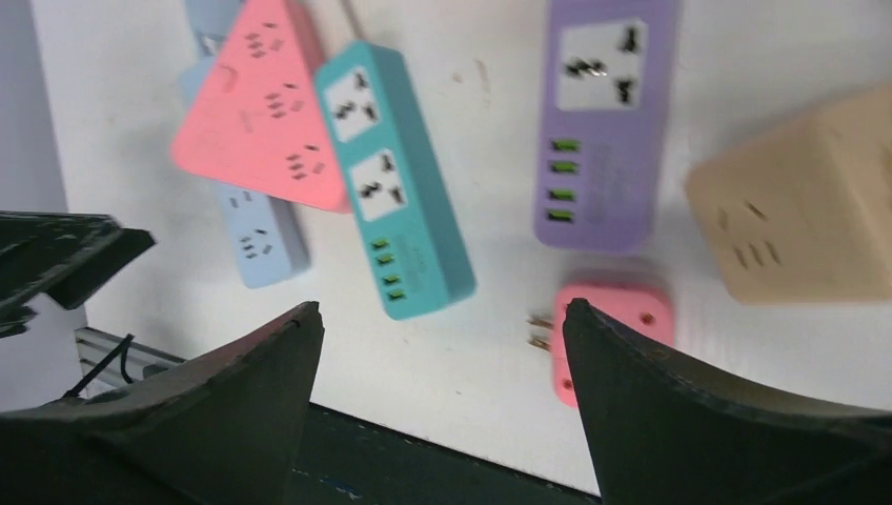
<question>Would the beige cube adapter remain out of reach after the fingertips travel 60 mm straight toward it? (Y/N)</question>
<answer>Y</answer>
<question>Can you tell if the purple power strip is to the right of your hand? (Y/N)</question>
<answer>Y</answer>
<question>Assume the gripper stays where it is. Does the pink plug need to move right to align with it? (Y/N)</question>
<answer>N</answer>
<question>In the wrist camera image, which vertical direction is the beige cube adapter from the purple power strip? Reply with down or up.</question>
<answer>Down</answer>
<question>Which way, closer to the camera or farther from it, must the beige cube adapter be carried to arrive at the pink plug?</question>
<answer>Farther</answer>
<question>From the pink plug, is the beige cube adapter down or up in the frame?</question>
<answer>Up</answer>
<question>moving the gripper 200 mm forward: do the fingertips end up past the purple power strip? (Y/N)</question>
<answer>Y</answer>
